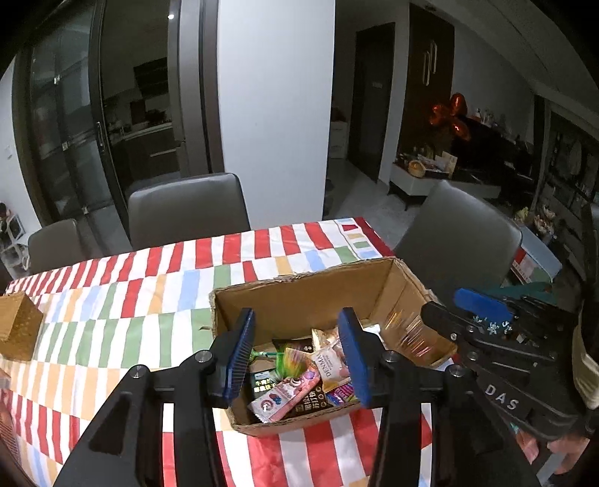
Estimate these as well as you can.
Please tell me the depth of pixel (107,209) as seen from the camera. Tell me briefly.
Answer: I'd estimate 1.31 metres.
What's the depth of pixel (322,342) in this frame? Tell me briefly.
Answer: It's roughly 0.31 metres from the lens.
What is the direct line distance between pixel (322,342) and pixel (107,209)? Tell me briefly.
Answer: My estimate is 1.86 metres.
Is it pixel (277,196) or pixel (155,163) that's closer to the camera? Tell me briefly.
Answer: pixel (277,196)
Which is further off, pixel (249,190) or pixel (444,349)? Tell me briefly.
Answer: Pixel (249,190), I'd say.
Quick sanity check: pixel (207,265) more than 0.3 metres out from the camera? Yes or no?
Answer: Yes.
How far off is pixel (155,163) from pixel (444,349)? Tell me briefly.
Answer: Roughly 3.50 metres in a straight line.
